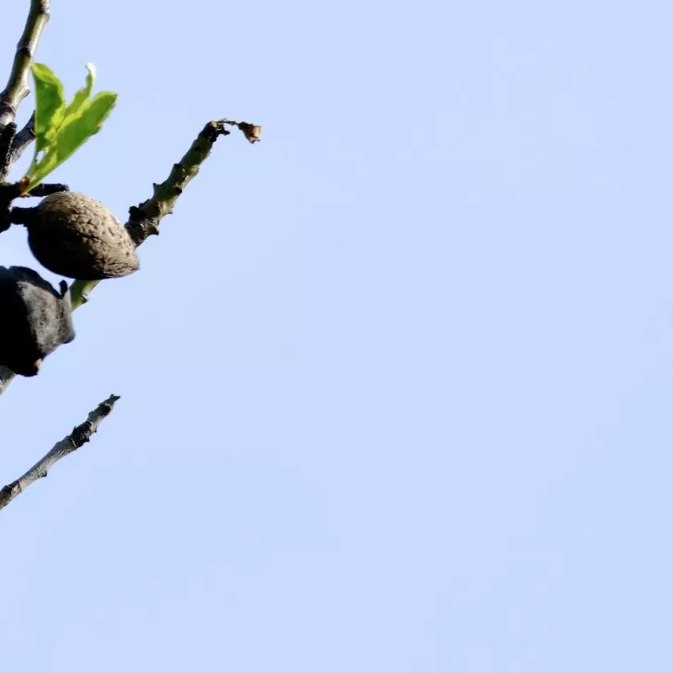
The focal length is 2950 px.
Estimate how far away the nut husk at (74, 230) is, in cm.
504.3
